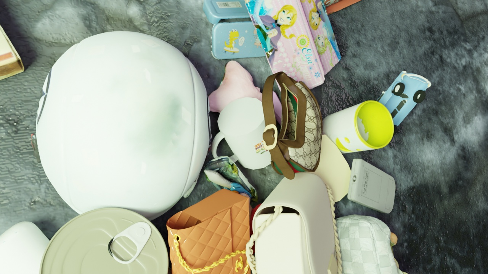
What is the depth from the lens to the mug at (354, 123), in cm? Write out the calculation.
Edge pixels: (322, 126), (394, 126)
Actual span across the view ≈ 12.9 cm
Apparent span = 394 - 322 = 72 px
Focal length ≈ 350 px
Distance = focal length * actual span / apparent span = 350 * 12.9 / 72 = 62.7 cm
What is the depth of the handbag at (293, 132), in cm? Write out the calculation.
Edge pixels: (285, 73), (287, 178)
Actual span across the view ≈ 15.7 cm
Apparent span = sqrt((287 - 285)^2 + (178 - 73)^2) = 105 px
Distance = focal length * actual span / apparent span = 350 * 15.7 / 105 = 52.3 cm
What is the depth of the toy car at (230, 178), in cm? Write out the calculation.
Edge pixels: (221, 156), (253, 201)
Actual span across the view ≈ 8.8 cm
Apparent span = sqrt((253 - 221)^2 + (201 - 156)^2) = 55 px
Distance = focal length * actual span / apparent span = 350 * 8.8 / 55 = 56.0 cm
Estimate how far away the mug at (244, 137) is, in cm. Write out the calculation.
Edge pixels: (246, 97), (246, 168)
Actual span across the view ≈ 11.1 cm
Apparent span = 168 - 97 = 71 px
Distance = focal length * actual span / apparent span = 350 * 11.1 / 71 = 54.7 cm
